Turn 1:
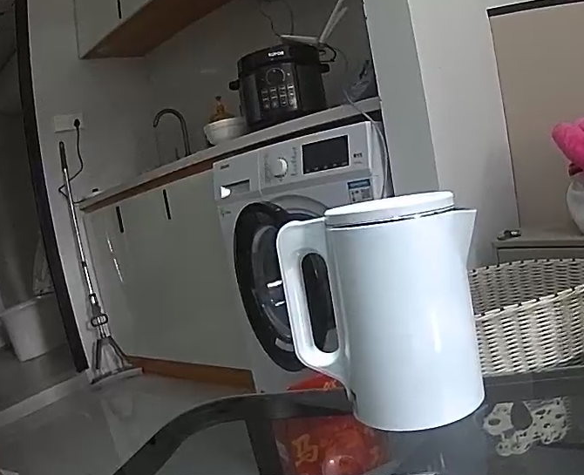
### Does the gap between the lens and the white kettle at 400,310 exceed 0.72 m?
no

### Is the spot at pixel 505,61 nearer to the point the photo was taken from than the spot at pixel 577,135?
no

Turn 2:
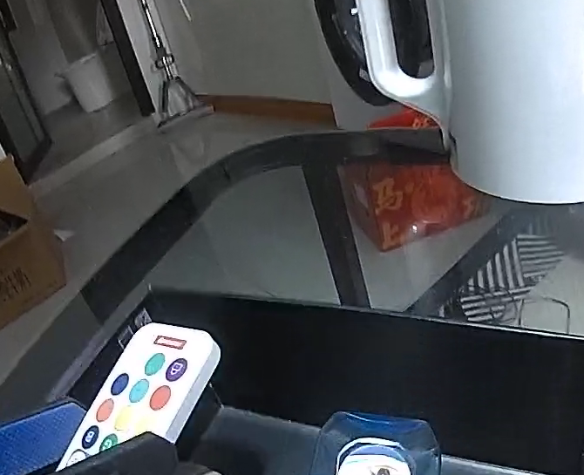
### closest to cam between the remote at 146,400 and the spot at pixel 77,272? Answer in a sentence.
That's the remote at 146,400.

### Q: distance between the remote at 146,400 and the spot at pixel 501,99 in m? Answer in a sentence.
It's about 0.27 m.

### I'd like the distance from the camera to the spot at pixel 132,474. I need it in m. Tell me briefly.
Close to 0.12 m.

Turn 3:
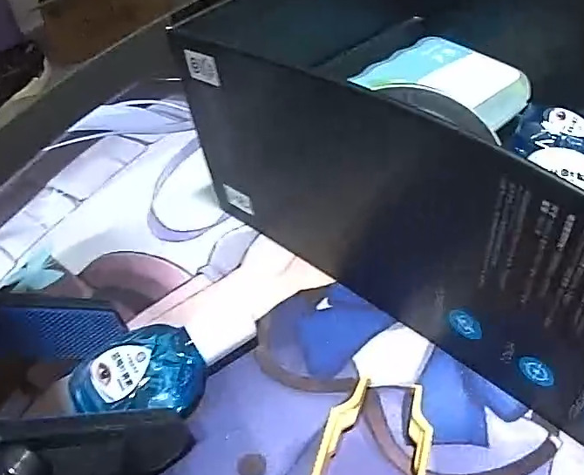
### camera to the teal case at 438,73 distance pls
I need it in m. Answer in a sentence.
The depth is 0.19 m.

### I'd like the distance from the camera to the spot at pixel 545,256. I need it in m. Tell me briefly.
Roughly 0.09 m from the viewpoint.

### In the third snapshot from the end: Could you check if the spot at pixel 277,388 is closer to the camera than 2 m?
yes

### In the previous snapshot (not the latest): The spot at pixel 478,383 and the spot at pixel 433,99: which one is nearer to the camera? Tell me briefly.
Looks like the spot at pixel 478,383.

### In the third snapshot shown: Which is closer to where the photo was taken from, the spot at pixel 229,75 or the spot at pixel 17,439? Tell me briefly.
the spot at pixel 17,439

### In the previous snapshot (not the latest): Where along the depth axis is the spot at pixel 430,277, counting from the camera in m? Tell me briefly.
Estimated at 0.29 m.

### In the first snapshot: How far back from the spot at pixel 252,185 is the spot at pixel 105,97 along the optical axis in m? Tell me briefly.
1.15 m more distance.

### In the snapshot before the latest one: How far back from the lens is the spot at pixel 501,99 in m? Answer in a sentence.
It's about 0.31 m away.

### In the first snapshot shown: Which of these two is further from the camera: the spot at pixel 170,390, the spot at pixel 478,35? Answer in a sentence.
The spot at pixel 170,390 sits farther back.

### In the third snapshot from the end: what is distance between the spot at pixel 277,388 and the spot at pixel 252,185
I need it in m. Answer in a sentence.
My estimate is 0.63 m.

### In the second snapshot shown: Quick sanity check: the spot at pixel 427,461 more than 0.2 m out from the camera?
no

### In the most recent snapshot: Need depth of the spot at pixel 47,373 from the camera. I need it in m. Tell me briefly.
Estimated at 0.16 m.

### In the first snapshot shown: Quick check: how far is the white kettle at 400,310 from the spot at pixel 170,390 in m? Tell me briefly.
1.85 m or so.

